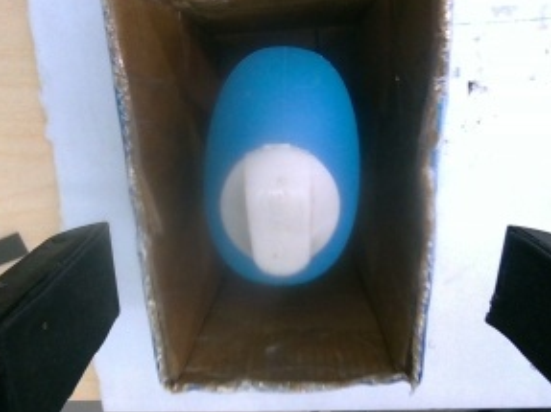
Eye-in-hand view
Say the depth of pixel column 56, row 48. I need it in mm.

297

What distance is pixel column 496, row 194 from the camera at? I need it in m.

0.305

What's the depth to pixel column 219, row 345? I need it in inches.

7.4

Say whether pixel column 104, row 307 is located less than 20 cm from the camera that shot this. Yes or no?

Yes

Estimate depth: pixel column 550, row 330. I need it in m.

0.081

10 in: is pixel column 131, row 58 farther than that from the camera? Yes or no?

No

